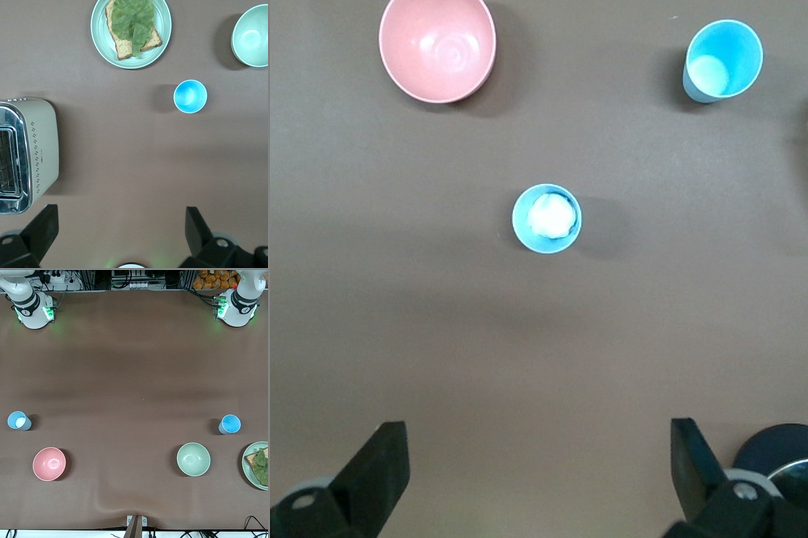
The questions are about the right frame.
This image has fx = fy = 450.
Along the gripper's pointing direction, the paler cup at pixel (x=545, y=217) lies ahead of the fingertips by 0.398 metres.
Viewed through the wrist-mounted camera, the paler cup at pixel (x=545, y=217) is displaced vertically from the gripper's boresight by 0.070 metres up.
